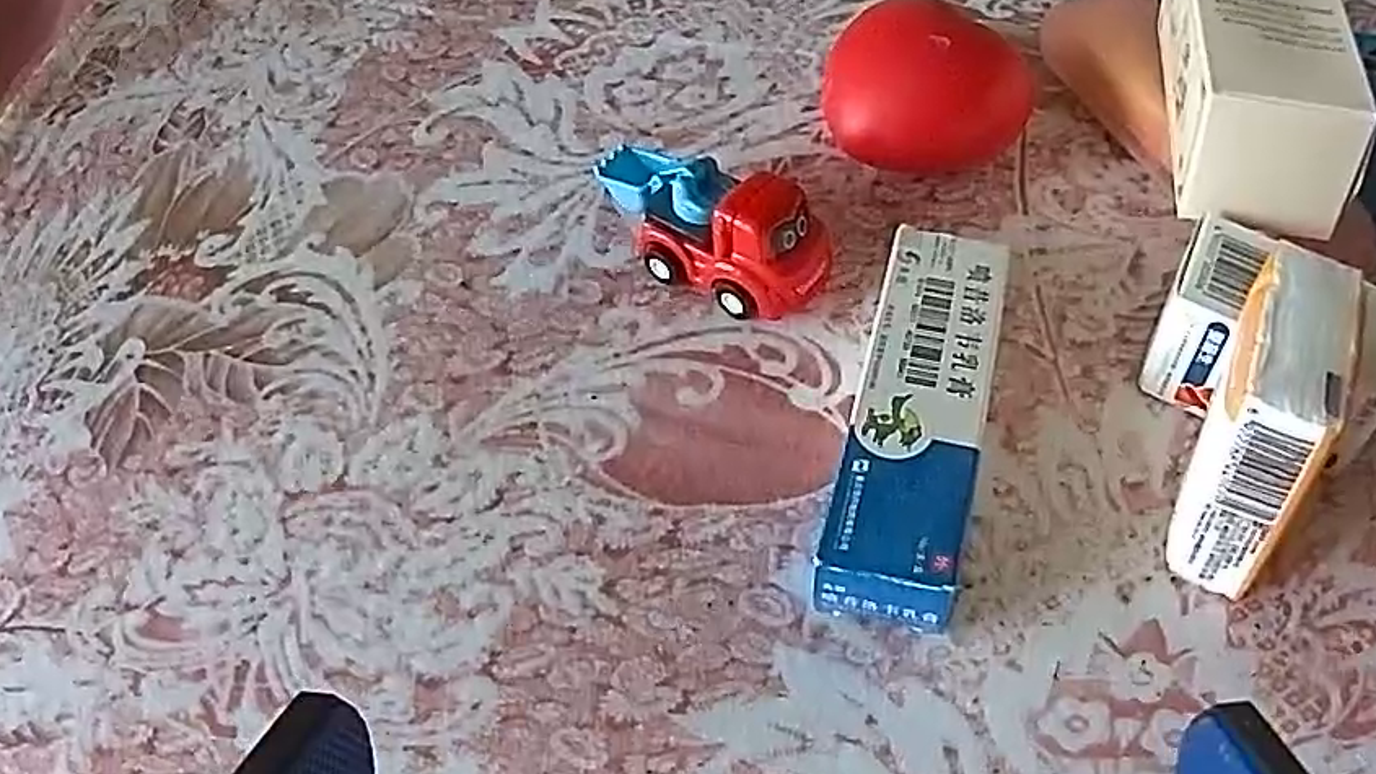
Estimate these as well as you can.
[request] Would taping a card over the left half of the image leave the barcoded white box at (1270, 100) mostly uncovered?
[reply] yes
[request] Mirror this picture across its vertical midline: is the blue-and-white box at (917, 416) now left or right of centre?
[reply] left
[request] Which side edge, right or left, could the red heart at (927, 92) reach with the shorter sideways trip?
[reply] right
